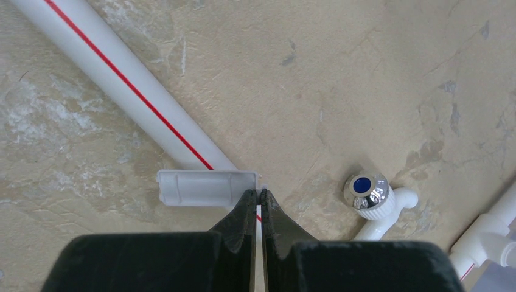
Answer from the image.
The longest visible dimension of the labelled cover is 5.4 cm.
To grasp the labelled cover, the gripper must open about 2.1 cm.
